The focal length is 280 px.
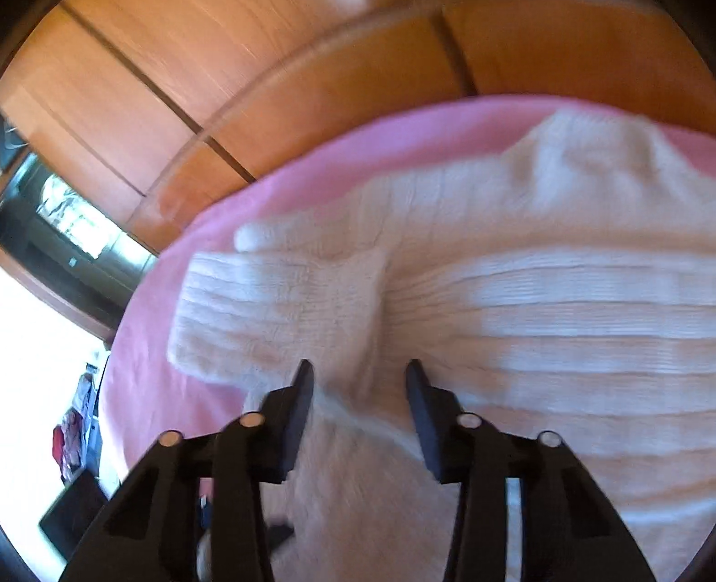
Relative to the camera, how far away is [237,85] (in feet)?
0.89

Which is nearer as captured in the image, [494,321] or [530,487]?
[530,487]

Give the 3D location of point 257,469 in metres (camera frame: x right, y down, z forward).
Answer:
(-0.028, 0.049, 0.063)

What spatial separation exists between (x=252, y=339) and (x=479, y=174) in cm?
19.6

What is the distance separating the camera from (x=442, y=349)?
0.13 metres

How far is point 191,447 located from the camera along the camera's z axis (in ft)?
0.23

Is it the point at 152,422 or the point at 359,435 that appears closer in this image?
the point at 359,435

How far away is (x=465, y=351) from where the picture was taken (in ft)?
0.40

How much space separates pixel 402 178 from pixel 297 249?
0.10 m

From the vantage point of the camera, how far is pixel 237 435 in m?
0.07

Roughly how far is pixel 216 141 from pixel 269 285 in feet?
1.08

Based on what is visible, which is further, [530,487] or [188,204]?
[188,204]

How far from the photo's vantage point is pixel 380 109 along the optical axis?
0.27 meters

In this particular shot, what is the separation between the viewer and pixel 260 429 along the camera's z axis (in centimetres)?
7.4

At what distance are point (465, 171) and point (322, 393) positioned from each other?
0.555ft

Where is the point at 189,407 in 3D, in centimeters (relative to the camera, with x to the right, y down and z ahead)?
(-16.0, 10.9, 21.7)

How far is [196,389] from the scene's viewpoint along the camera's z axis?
223mm

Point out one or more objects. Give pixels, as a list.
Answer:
- washed-out bright floor [28,358]
